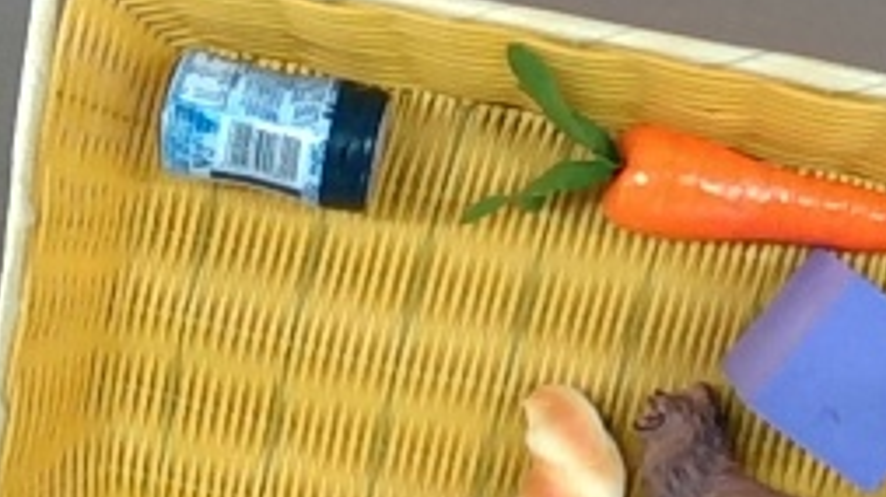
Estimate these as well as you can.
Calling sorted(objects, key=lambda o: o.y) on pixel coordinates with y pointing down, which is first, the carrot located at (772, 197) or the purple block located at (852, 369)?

The carrot.

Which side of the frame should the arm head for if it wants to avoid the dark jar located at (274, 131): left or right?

Right.

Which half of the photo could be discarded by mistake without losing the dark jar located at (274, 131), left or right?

Right.

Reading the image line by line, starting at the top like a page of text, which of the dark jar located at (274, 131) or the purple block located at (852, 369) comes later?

The purple block.

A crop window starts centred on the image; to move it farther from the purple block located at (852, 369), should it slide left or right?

Left.

